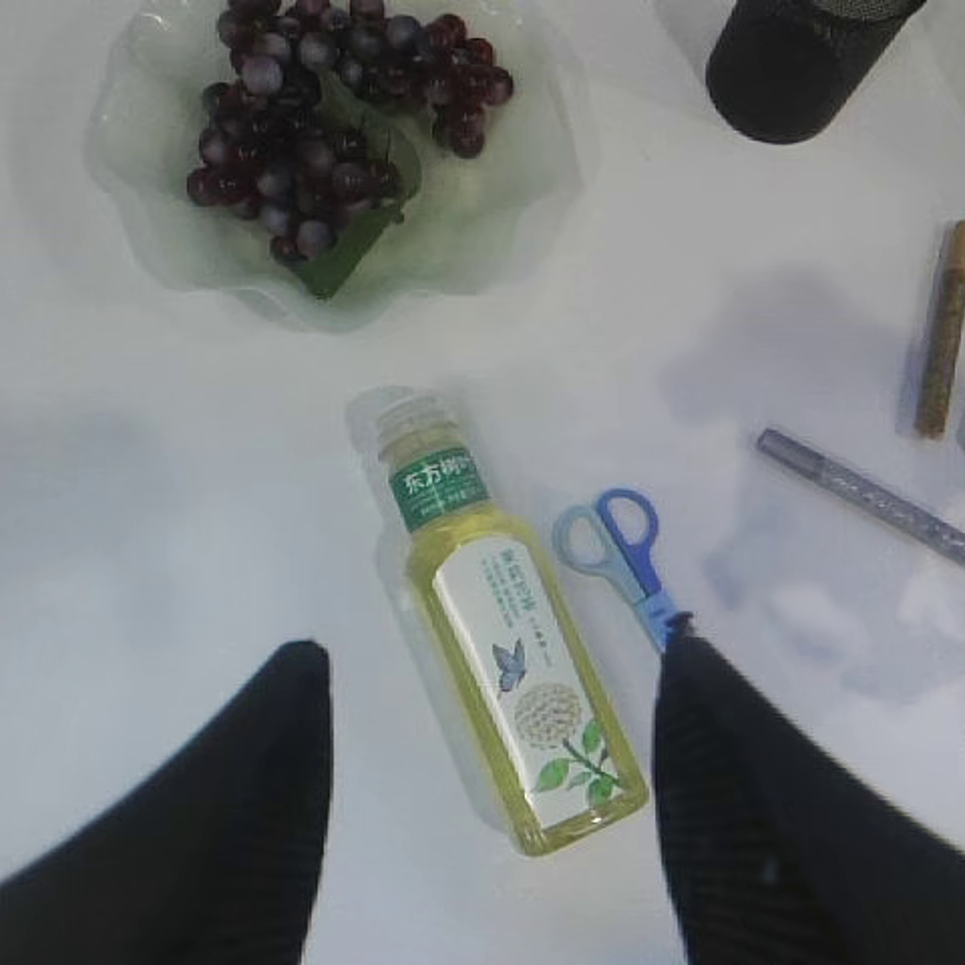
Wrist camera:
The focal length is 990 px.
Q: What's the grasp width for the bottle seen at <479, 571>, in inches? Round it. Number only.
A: 2
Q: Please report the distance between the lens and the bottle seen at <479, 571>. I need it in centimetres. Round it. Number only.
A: 42
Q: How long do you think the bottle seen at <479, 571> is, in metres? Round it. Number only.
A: 0.20
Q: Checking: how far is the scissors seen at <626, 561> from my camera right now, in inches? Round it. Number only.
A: 19
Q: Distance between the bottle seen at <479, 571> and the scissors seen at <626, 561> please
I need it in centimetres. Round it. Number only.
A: 10
